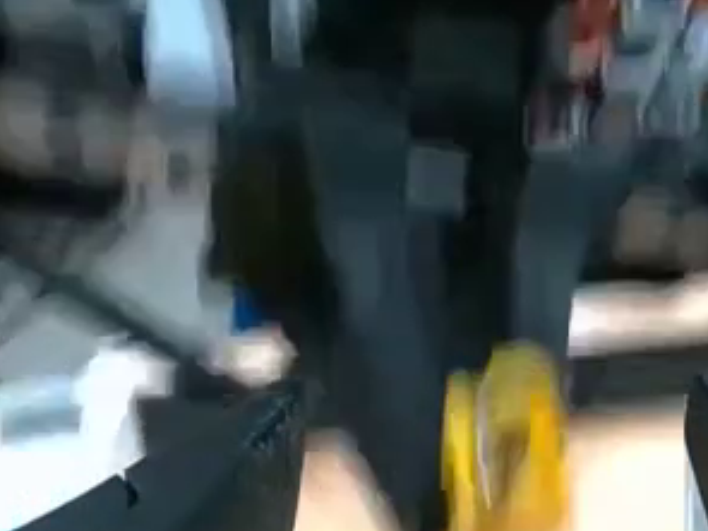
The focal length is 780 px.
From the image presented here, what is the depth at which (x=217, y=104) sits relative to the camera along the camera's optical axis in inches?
6.24

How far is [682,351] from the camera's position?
54.8cm

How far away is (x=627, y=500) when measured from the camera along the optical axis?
43.8 centimetres

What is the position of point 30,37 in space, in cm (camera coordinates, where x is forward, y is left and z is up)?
(13.8, 5.5, 3.9)

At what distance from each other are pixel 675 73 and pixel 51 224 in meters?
2.051

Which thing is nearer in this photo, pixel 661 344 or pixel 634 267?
pixel 634 267

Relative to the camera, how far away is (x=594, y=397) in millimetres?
523

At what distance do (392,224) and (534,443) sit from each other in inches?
2.05

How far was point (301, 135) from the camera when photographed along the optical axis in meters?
0.139

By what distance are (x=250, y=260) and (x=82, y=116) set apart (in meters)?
0.042

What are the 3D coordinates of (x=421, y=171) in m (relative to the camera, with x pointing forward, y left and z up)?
(0.168, -0.015, 0.020)

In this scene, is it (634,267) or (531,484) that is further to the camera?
(634,267)

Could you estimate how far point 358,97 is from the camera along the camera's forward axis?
14.1 cm

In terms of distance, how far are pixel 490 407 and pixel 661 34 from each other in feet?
6.759

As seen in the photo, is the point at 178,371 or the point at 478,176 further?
the point at 178,371

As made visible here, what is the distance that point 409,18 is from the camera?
0.531ft

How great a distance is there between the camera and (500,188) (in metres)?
0.158

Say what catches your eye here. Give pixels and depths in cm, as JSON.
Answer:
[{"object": "yellow stapler", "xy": [505, 455], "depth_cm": 10.1}]
